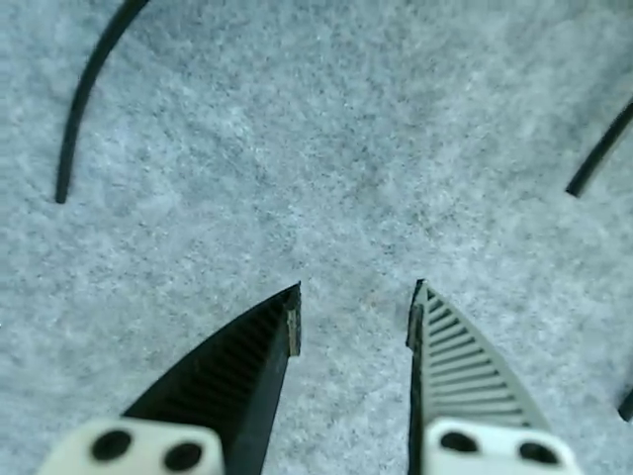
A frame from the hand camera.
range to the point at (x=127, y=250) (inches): 5
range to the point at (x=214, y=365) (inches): 4
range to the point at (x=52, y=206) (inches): 5
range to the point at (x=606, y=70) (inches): 4
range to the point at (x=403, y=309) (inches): 6
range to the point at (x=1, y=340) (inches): 6
